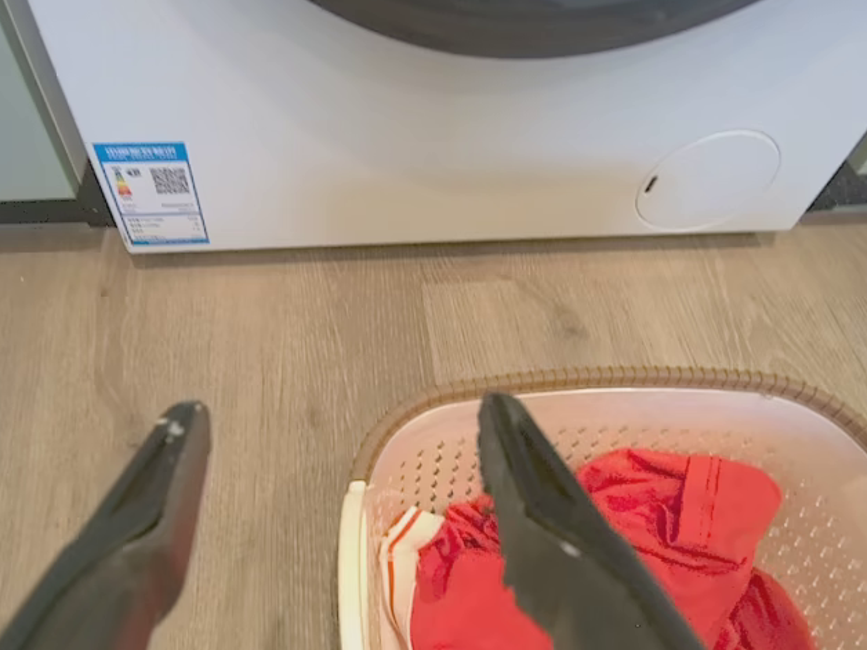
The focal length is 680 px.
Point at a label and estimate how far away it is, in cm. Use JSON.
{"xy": [148, 177], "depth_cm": 52.9}
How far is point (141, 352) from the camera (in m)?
0.580
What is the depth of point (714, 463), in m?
0.410
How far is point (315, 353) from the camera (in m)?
0.578
